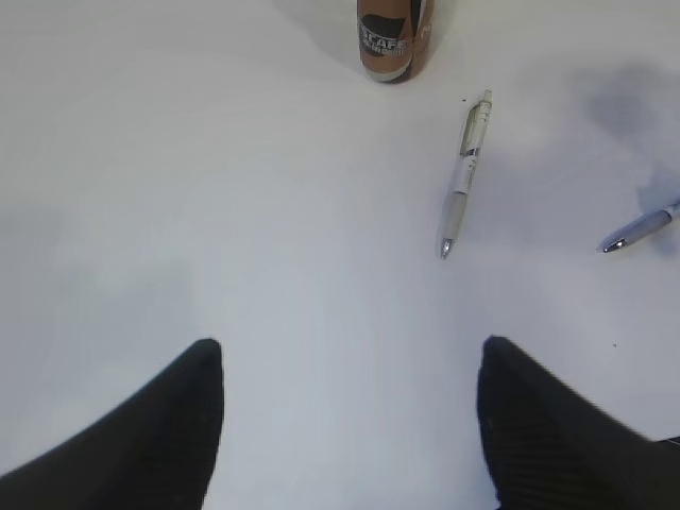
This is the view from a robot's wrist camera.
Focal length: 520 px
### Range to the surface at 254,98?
45.5 centimeters

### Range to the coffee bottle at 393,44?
39.0 centimeters

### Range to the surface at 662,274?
39.3 centimeters

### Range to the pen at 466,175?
41.4 centimeters

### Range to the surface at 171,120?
45.6 centimeters

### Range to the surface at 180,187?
44.0 centimeters

